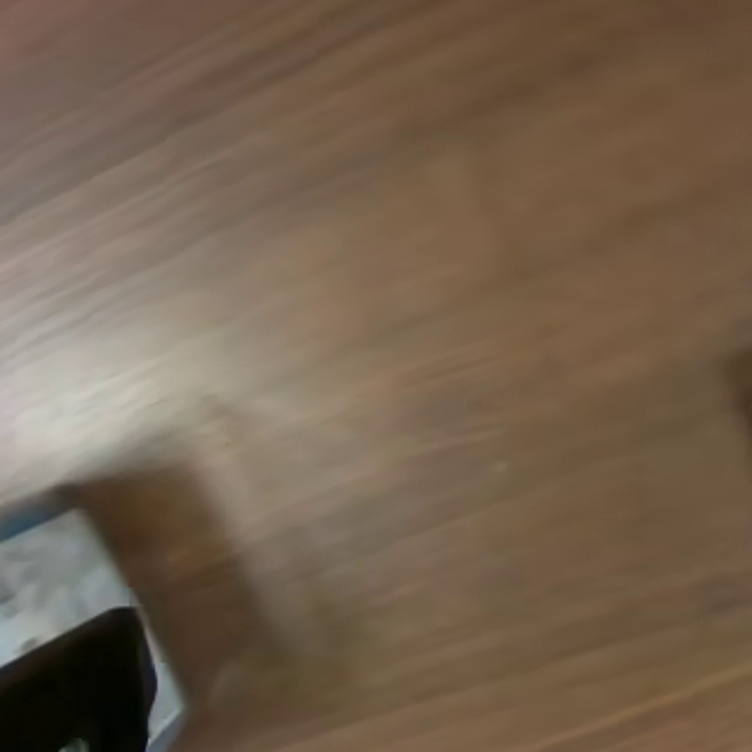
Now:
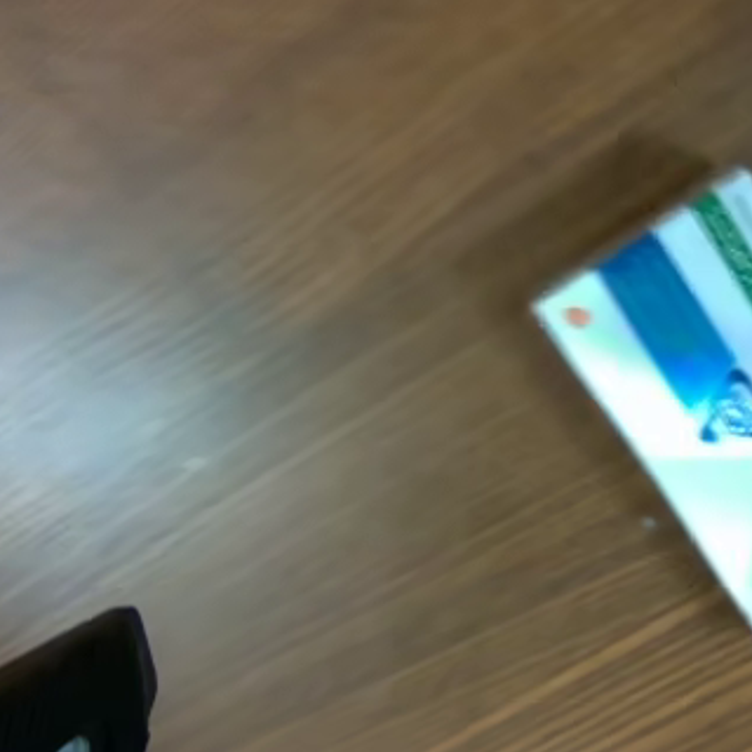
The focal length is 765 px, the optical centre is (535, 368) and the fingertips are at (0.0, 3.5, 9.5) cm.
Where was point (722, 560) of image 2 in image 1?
out of view
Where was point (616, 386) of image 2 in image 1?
out of view
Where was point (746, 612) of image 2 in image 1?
out of view
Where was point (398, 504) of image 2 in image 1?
[638, 521]
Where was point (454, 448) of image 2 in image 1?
[688, 488]
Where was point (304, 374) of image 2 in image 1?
[596, 419]
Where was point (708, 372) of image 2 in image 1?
out of view
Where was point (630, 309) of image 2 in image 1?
out of view
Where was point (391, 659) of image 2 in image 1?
[599, 638]
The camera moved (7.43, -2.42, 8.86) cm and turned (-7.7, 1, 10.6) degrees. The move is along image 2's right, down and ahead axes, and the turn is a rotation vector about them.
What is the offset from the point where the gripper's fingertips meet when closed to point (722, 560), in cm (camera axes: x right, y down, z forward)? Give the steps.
Same point in image 1: out of view, so can't triangulate
Depth by eye: about 17.1 cm
Right of the camera = (x - centre x) * depth / focal length = (722 - 535) * 17.1 / 765 = 4.2 cm
Down from the camera = (y - centre y) * depth / focal length = (560 - 368) * 17.1 / 765 = 4.3 cm
Offset = (right, down, depth) - fingertips = (4.2, 4.3, 17.1) - (0.0, 3.5, 9.5) = (4.2, 0.8, 7.6) cm
Between the fingers? no
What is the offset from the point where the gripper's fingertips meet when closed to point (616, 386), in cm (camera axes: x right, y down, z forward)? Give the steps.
Same point in image 1: out of view, so can't triangulate
Depth by eye: about 16.0 cm
Right of the camera = (x - centre x) * depth / focal length = (616 - 535) * 16.0 / 765 = 1.7 cm
Down from the camera = (y - centre y) * depth / focal length = (386 - 368) * 16.0 / 765 = 0.4 cm
Offset = (right, down, depth) - fingertips = (1.7, 0.4, 16.0) - (0.0, 3.5, 9.5) = (1.7, -3.1, 6.5) cm
Between the fingers? no
